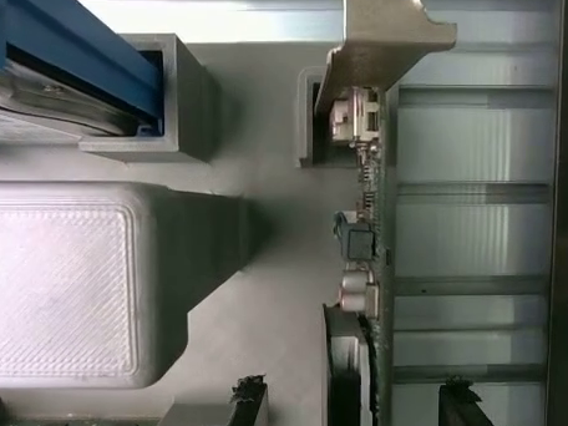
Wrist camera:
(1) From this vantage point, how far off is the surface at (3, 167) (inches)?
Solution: I'd estimate 8.4 in.
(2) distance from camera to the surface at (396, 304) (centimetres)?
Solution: It's about 20.9 cm away.
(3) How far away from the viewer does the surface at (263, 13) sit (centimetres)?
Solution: Estimated at 20.8 cm.
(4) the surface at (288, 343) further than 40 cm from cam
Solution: no
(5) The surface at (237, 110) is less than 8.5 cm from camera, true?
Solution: no
